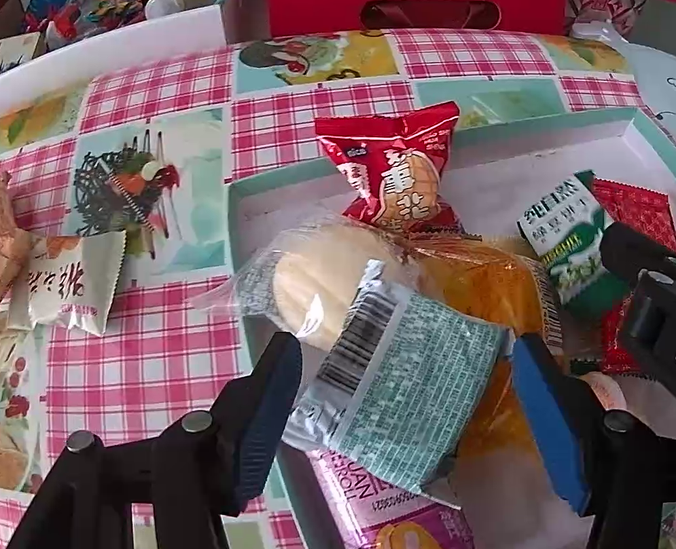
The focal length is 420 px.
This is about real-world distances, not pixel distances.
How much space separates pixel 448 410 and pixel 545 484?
88mm

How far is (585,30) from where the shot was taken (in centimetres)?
39.8

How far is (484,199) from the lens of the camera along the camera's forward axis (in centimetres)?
23.1

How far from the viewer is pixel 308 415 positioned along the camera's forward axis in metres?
0.124

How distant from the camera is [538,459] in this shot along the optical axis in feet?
0.543

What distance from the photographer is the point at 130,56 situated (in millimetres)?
296

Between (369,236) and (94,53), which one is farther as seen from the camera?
(94,53)

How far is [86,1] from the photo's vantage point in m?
0.392

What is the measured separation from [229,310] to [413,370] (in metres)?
0.116

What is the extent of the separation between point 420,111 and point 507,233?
0.281ft

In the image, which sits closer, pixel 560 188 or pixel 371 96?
pixel 560 188

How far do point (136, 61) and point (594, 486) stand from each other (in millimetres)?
397

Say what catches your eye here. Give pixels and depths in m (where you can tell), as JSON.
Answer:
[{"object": "pale green pack", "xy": [413, 392], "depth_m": 0.126}, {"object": "shallow teal-rimmed box", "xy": [447, 168]}, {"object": "pink pack", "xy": [413, 548], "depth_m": 0.126}, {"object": "red peanut bag", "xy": [399, 175], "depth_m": 0.180}, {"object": "bread pack", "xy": [325, 277], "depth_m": 0.163}]

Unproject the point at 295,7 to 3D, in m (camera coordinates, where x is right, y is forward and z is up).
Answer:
(-0.049, 0.333, 0.247)

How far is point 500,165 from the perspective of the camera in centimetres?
24.0

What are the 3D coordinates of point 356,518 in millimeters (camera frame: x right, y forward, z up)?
(3, 134, -89)

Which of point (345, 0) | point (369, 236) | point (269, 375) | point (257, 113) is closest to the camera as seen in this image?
point (269, 375)

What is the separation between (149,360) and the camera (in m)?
0.200
